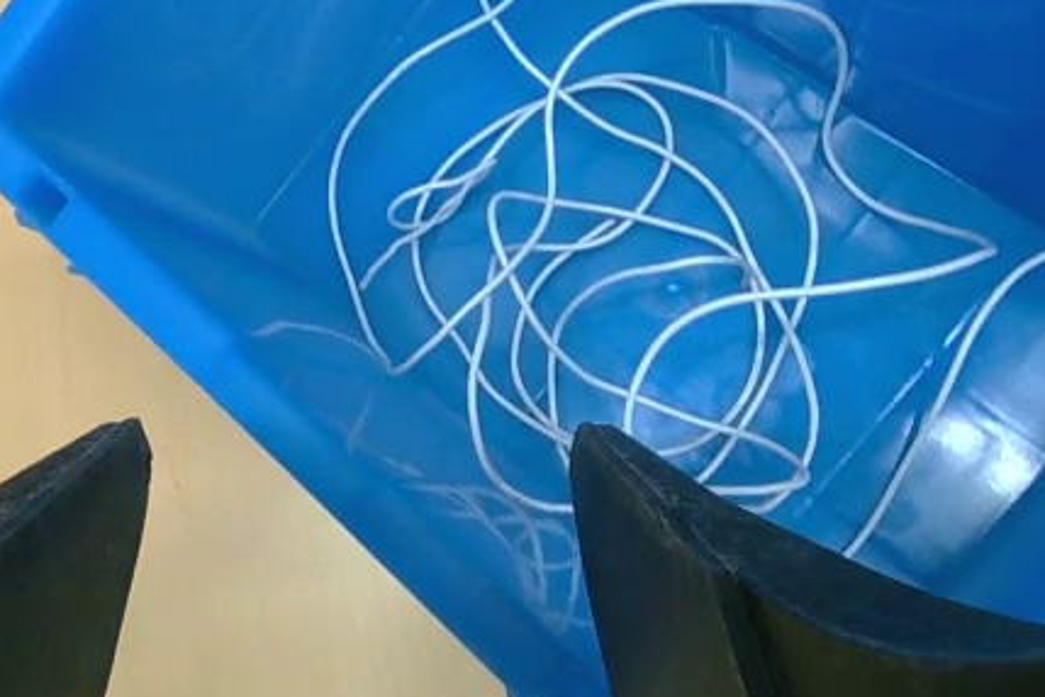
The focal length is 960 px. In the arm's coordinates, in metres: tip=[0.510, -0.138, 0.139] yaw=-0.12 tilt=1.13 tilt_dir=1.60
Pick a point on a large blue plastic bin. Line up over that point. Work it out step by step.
Large blue plastic bin: pixel (218, 8)
Going straight down, the gripper lands at: (388, 450)
Offset right in the picture ≈ -0.048 m
Offset up in the picture ≈ 0.106 m
Picture right, in the arm's axes = (cos(yaw), sin(yaw)) = (cos(-0.12), sin(-0.12)) = (0.993, -0.120)
Picture up, in the arm's axes = (-sin(yaw), cos(yaw)) = (0.120, 0.993)
Move = offset right × picture right + offset up × picture up = -0.048 × (0.993, -0.120) + 0.106 × (0.120, 0.993) = (-0.035, 0.111) m
New position = tip + move = (0.510, -0.138) + (-0.035, 0.111) = (0.475, -0.027) m
Length of the move = √((-0.035)² + 0.111²) = 0.116 m
Lined up already (within 0.02 m)? 0.116 ≥ 0.02, so no
